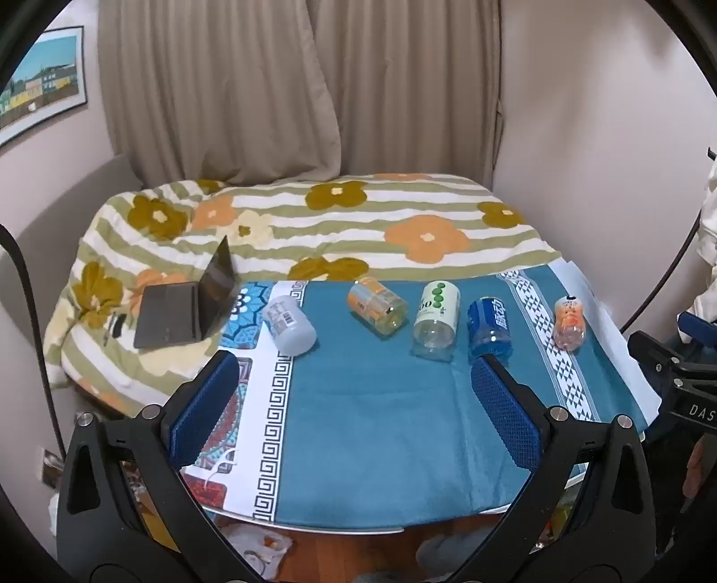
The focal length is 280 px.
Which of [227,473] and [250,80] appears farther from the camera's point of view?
[250,80]

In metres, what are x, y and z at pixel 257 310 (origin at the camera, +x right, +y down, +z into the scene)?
(-0.173, 0.061, 0.457)

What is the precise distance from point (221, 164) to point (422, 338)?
58.46 inches

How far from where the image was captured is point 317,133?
1185 millimetres

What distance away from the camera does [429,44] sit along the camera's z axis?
1.002 metres

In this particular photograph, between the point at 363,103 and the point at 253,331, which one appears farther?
the point at 363,103

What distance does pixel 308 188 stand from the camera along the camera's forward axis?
1.197m

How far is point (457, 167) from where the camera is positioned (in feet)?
4.814

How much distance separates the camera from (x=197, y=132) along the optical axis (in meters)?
1.149

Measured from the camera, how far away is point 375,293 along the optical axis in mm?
401

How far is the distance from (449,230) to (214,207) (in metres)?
1.027

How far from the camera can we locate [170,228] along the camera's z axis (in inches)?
39.13

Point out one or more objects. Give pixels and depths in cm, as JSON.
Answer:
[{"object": "flowered quilt", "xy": [403, 211], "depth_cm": 104.6}, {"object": "laptop", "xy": [183, 305], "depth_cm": 72.4}, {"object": "blue cloth", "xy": [380, 425], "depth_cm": 30.7}]

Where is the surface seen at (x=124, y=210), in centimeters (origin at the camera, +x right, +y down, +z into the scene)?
(-97.4, -26.9, 82.7)

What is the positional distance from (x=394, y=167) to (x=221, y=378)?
1532 mm

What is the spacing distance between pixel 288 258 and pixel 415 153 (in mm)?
986

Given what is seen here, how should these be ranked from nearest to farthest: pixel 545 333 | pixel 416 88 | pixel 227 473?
pixel 227 473 < pixel 545 333 < pixel 416 88

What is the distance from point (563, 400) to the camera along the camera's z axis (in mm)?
294
